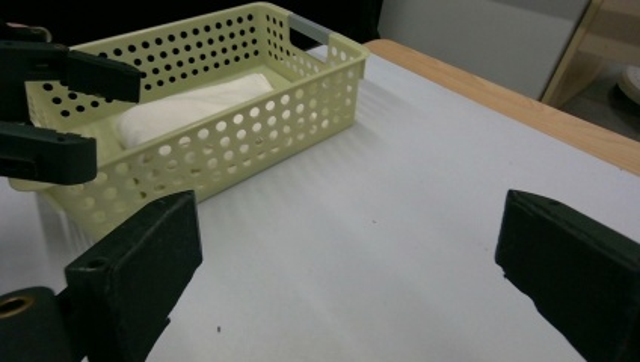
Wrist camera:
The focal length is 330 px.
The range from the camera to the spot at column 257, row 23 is 43 centimeters.
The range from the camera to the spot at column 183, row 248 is 8 centimeters.
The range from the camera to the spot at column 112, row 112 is 38 centimeters.
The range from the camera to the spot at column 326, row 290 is 23 centimeters.
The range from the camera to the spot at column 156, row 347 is 21 centimeters.
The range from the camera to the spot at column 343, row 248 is 25 centimeters.
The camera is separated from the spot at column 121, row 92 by 22 centimeters.
